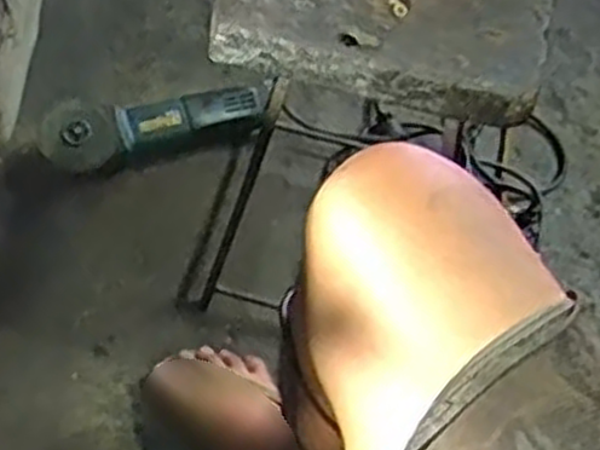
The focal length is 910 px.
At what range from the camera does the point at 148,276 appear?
1.083m

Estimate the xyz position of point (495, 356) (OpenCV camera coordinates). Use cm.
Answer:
(10.4, 7.0, 50.9)

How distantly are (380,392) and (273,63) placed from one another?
0.875ft

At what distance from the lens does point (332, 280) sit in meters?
0.555

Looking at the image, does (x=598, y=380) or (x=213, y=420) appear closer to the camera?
(x=598, y=380)

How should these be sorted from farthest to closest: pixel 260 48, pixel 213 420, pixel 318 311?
1. pixel 213 420
2. pixel 260 48
3. pixel 318 311

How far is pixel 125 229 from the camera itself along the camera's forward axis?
1.088 m

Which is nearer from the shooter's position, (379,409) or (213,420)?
(379,409)

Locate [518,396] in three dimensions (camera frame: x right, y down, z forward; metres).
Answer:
(0.114, 0.089, 0.501)

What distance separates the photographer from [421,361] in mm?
525

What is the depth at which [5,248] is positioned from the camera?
1.029m

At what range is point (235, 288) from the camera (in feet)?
3.427

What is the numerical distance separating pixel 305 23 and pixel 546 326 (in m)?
0.289

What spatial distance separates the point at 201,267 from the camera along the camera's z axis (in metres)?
1.082

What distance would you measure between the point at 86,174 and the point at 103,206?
0.043 meters

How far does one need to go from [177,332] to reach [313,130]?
31.4 cm

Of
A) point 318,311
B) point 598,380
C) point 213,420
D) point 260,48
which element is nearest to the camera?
point 598,380

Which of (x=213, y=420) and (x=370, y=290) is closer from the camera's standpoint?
(x=370, y=290)

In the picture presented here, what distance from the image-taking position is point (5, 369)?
0.994 meters

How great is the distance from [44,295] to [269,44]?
50.4 centimetres

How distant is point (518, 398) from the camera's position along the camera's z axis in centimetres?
50.2

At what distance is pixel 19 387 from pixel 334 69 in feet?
1.778

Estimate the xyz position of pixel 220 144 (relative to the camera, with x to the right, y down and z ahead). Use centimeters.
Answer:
(-10.2, -10.3, 116.7)
